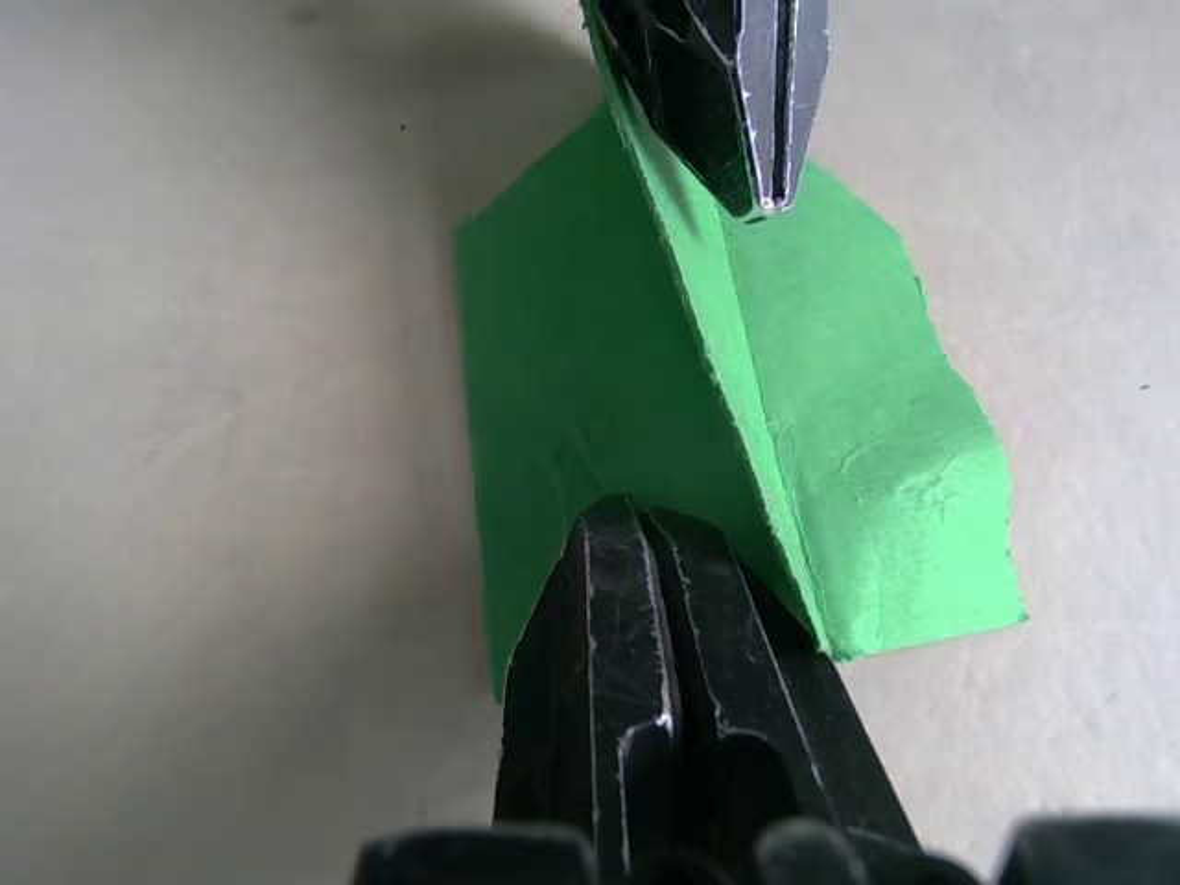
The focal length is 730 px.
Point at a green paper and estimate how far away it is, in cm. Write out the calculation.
Pixel: (780, 358)
Endpoints: (470, 391), (940, 352)
Size in pixels = sqrt((940 - 470)**2 + (391 - 352)**2) = 472 px
Physical size ~ 8.3 cm
Depth = focal length * physical size / size in pixels = 730 * 8.3 / 472 = 12.8 cm
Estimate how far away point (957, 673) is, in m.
0.11
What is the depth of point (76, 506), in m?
0.10
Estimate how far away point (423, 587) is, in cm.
10.4
